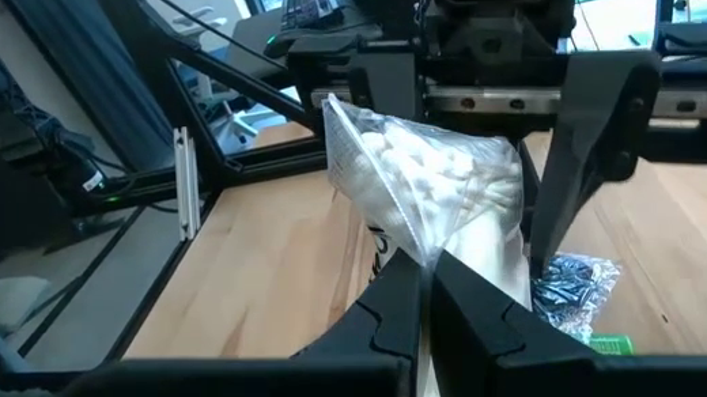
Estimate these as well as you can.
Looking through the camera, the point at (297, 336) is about 39.8 centimetres away.
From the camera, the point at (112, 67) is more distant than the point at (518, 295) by 259.2 centimetres.
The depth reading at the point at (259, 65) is 86.4 centimetres.
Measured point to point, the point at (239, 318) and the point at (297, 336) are 7.3 centimetres apart.
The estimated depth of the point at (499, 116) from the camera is 18.3 centimetres.
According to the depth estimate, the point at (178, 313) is 47.4 centimetres from the camera.
